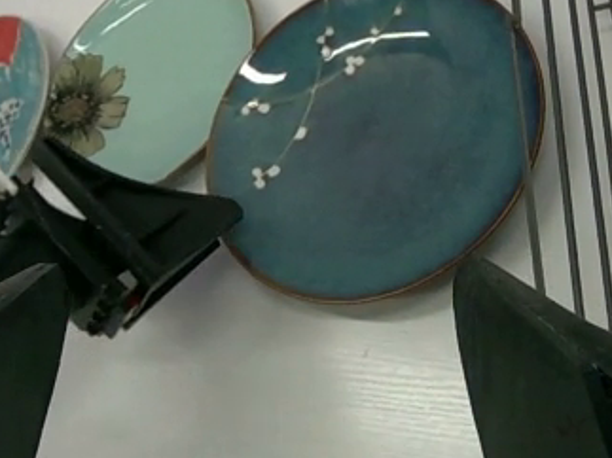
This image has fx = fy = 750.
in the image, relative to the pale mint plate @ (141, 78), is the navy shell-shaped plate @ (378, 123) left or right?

right

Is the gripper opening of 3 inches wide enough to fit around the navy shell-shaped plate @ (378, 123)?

nope

